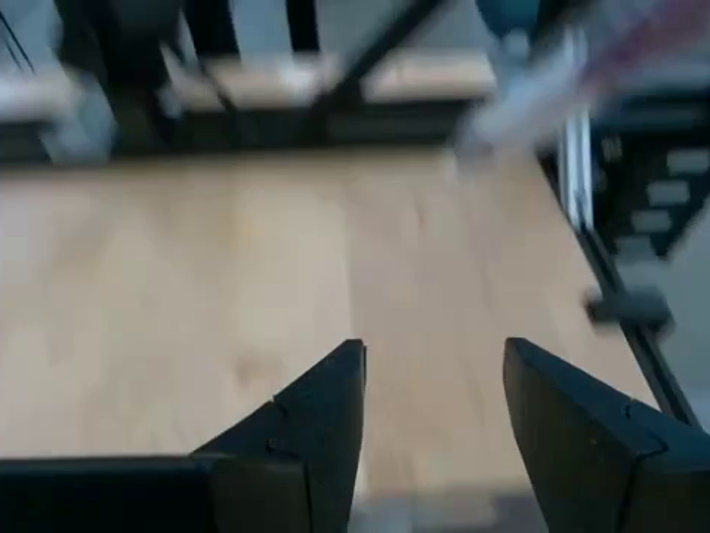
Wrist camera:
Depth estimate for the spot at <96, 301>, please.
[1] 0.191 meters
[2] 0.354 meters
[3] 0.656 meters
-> 2
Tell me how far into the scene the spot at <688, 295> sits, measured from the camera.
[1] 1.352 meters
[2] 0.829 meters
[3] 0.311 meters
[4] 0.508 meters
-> 1
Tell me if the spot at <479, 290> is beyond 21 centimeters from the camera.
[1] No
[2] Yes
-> 2
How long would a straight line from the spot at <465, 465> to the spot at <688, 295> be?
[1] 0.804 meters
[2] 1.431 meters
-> 2
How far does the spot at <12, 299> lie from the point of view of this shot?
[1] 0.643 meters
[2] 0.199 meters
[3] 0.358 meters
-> 3
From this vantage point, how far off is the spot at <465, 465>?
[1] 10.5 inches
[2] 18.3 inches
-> 1
